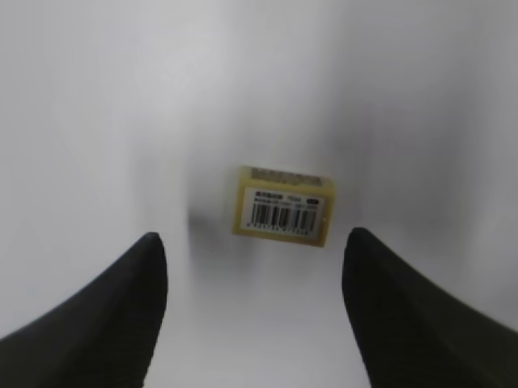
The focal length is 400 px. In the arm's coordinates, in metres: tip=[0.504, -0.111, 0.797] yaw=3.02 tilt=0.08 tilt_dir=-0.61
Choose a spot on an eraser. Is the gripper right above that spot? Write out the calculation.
Eraser: pixel (282, 211)
Going straight down, the gripper lands at: (258, 243)
Error right in the picture ≈ 0.008 m
Error up in the picture ≈ 0.012 m
Picture right, in the arm's axes = (cos(yaw), sin(yaw)) = (cos(3.02), sin(3.02)) = (-0.993, 0.121)
Picture up, in the arm's axes = (-sin(yaw), cos(yaw)) = (-0.121, -0.993)
Move = error right * picture right + error up * picture up = 0.008 * (-0.993, 0.121) + 0.012 * (-0.121, -0.993) = (-0.009, -0.011) m
New position = tip + move = (0.504, -0.111) + (-0.009, -0.011) = (0.495, -0.122) m
Length of the move = sqrt((-0.009)^2 + (-0.011)^2) = 0.014 m
Lined up (within 0.02 m)? 0.014 < 0.02, so yes
